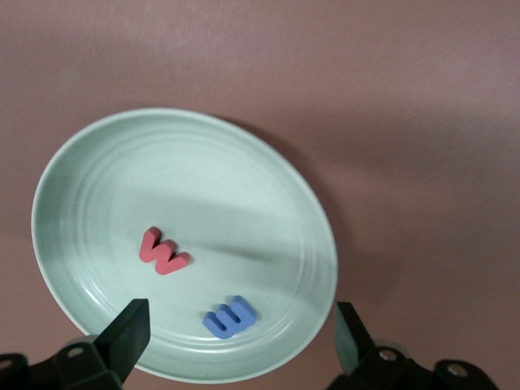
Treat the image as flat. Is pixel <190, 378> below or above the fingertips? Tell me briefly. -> Pixel <190, 378> appears below the fingertips in the image.
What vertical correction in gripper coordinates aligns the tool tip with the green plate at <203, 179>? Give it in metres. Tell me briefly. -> Move the gripper 0.071 metres up.
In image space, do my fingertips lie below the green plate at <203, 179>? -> Yes.
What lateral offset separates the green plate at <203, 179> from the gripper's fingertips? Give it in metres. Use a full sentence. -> Taken left-right from the claw, the green plate at <203, 179> is located 0.027 metres left.
